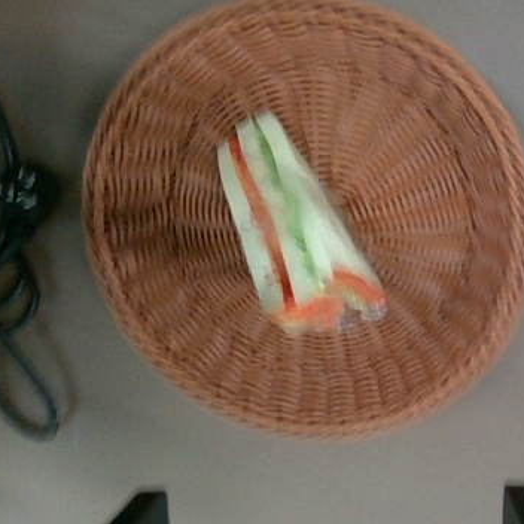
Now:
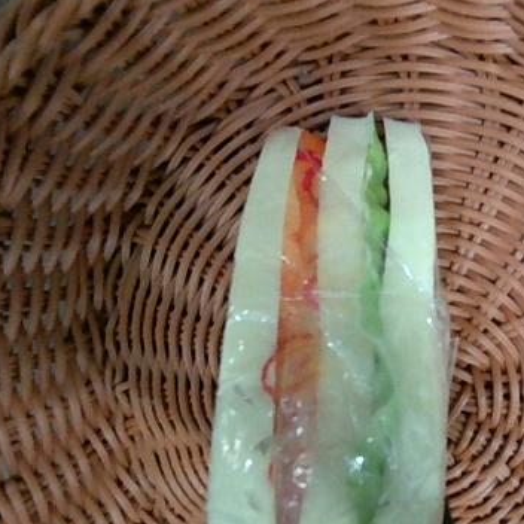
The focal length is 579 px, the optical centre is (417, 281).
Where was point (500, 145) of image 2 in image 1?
[311, 102]
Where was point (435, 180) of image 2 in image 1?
[290, 130]
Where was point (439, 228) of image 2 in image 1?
[302, 149]
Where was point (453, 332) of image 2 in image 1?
[329, 194]
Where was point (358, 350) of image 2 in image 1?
[268, 197]
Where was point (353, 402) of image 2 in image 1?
[272, 213]
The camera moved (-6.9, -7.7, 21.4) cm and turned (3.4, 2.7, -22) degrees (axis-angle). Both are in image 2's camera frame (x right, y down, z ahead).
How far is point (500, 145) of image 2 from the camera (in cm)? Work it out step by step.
Match in image 1: (311, 102)
Lens distortion: small
With the camera's turn undone = (311, 102) rotated by (-3.4, -2.7, 22) degrees = (353, 106)
Disparity in x = 353 − 500 = -147 px
Pixels from centre = 353 − 417 = -64 px
Depth = (focal length × move right − pixels from centre × move ahead) / disparity = (579 × (-6.9) − (-64) × 21.4) / (-147) = (-3995.1 − (-1369.6)) / (-147) = -2625.5 / (-147) = 17.9 cm
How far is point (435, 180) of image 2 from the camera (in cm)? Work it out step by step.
Match in image 1: (290, 130)
Lens distortion: small
With the camera's turn undone = (290, 130) rotated by (-3.4, -2.7, 22) degrees = (323, 123)
Disparity in x = 323 − 435 = -112 px
Pixels from centre = 323 − 417 = -94 px
Depth = (focal length × move right − pixels from centre × move ahead) / disparity = (579 × (-6.9) − (-94) × 21.4) / (-112) = (-3995.1 − (-2011.6)) / (-112) = -1983.5 / (-112) = 17.7 cm
